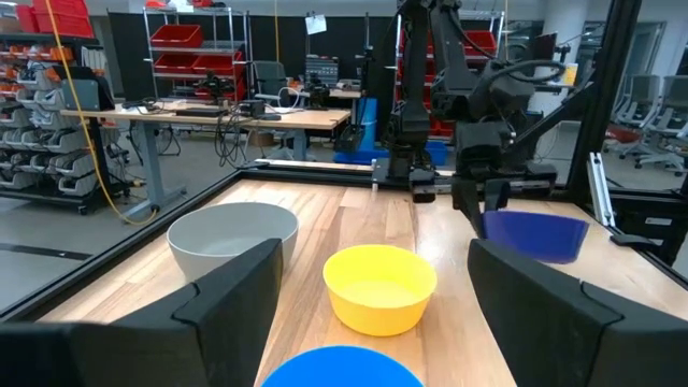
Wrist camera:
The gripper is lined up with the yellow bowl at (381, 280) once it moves 3.0 centimetres right and 18.1 centimetres down.
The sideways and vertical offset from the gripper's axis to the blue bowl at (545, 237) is 20.1 centimetres right and 11.1 centimetres down.
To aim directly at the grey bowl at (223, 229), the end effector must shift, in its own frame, down.
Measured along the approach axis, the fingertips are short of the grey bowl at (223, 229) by 34.3 centimetres.
